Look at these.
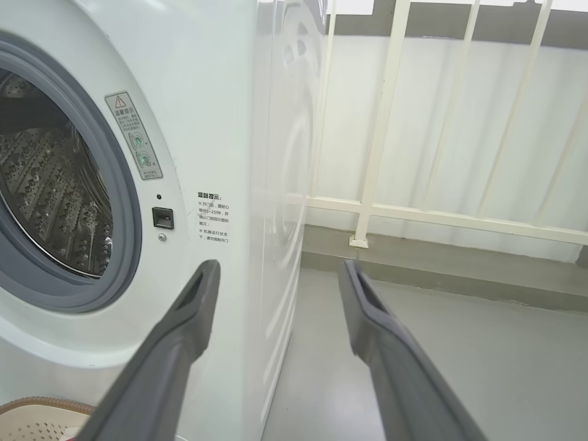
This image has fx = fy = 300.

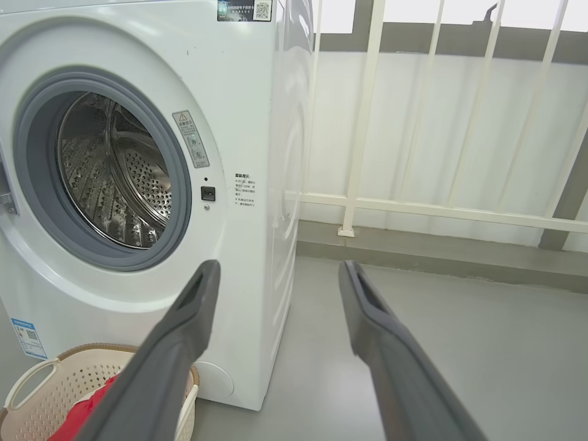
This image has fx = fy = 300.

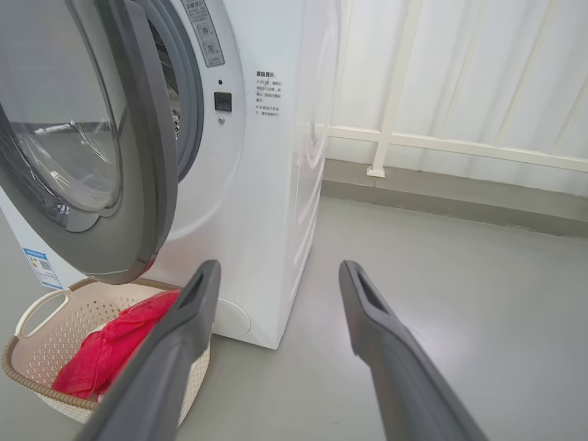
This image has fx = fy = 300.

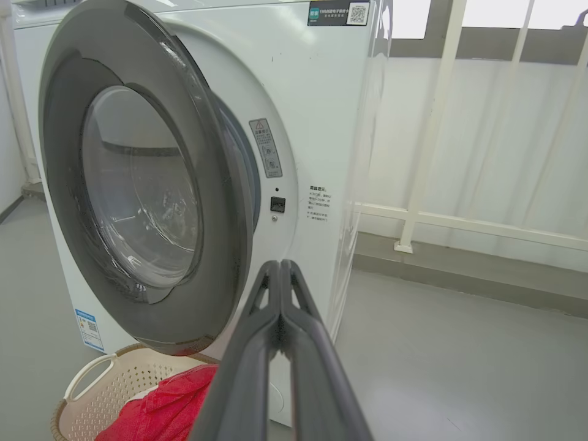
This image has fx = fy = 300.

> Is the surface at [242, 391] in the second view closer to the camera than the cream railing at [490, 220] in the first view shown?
Yes
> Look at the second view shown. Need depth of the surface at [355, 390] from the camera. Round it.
Around 26 inches
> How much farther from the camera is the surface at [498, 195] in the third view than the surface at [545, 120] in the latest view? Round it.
6 inches
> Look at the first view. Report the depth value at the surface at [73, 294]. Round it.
Around 14 inches
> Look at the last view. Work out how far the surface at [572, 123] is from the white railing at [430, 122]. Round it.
Around 18 inches
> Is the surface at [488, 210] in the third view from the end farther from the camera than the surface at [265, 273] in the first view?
Yes
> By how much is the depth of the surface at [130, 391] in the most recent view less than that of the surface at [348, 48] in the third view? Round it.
20 inches
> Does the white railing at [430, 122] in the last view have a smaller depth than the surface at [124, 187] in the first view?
No
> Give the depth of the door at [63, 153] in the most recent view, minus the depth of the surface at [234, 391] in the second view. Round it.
-3 inches
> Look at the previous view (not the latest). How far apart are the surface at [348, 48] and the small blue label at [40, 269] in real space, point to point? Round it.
Around 44 inches
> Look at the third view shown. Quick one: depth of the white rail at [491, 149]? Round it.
Around 42 inches
